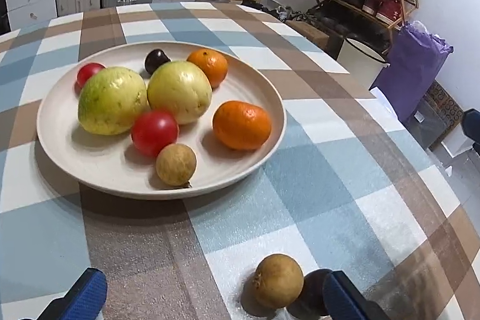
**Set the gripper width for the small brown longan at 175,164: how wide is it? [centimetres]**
About 2.4 centimetres, judging by the image.

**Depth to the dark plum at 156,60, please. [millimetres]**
Somewhere near 221 millimetres.

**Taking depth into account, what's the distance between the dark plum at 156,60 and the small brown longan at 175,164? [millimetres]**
Approximately 135 millimetres.

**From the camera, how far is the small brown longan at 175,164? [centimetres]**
Depth: 14.9 centimetres.

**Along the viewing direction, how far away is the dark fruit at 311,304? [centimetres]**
Estimated at 12.4 centimetres.

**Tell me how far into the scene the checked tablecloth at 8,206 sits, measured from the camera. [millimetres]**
Somewhere near 140 millimetres.

